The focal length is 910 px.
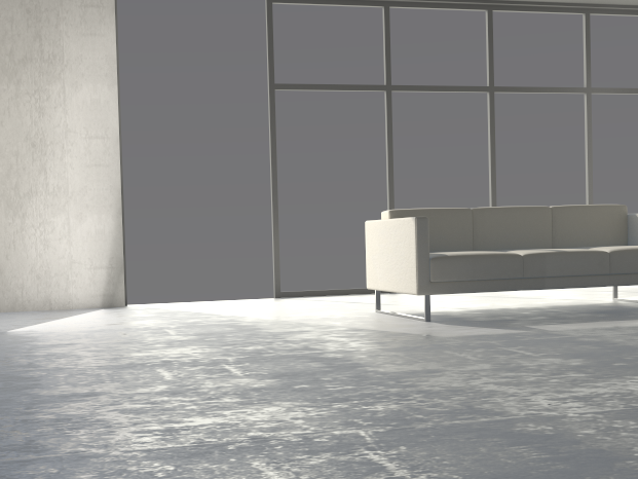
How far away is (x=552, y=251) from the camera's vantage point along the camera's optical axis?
17.8 ft

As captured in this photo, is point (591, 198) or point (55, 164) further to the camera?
point (591, 198)

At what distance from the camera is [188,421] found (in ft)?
8.00

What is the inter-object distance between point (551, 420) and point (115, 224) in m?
5.10

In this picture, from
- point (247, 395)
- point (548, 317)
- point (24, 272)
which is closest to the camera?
point (247, 395)

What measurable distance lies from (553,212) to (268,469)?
14.8 feet

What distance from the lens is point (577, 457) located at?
6.50ft

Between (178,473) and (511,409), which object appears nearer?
(178,473)

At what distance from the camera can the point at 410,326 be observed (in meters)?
4.93

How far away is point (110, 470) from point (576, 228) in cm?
475

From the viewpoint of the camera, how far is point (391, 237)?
5.47m

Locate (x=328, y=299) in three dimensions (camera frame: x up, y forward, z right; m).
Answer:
(-0.48, 7.23, 0.07)

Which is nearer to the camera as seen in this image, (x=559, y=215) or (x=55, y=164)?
(x=559, y=215)

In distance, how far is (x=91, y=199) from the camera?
22.7ft

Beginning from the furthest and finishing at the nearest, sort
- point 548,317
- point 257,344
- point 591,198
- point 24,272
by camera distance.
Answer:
point 591,198
point 24,272
point 548,317
point 257,344

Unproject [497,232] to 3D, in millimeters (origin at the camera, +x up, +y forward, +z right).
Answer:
(40, 5950, 1143)

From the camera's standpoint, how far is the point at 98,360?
378 cm

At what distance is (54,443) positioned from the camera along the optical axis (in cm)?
220

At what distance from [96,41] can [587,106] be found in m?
4.38

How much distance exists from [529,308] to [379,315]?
981mm

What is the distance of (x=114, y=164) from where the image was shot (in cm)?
696

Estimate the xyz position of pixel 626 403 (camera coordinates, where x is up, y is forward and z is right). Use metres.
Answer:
(-0.46, 2.60, 0.86)

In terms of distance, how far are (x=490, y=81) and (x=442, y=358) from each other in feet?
16.3
